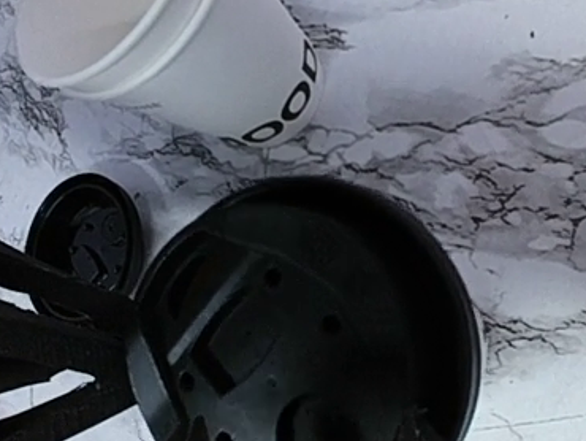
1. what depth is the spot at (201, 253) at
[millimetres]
about 125mm
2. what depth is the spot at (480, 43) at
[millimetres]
about 228mm
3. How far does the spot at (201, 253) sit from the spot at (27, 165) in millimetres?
about 293mm
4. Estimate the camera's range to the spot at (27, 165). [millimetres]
about 361mm
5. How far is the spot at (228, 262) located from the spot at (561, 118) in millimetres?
about 161mm
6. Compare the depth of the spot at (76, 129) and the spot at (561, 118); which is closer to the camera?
the spot at (561, 118)
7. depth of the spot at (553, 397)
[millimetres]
about 192mm
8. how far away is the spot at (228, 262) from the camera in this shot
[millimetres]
about 122mm
